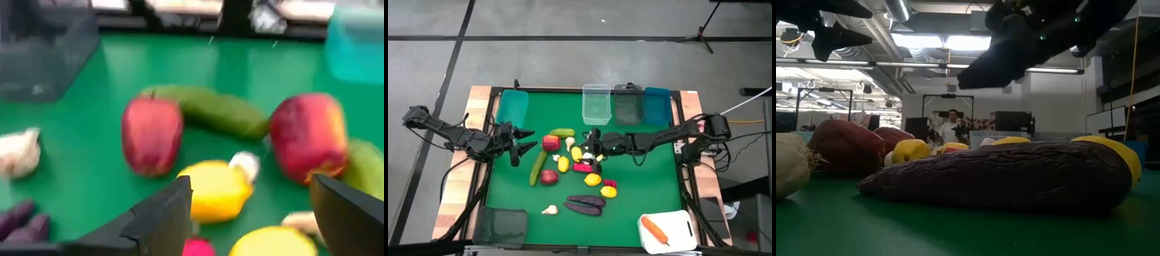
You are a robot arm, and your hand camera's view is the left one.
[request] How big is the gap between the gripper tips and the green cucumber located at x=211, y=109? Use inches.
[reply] 8.1
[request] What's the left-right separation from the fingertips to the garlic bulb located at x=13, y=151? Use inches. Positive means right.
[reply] -8.1
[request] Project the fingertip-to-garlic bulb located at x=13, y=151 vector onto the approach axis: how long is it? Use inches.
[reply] 5.1
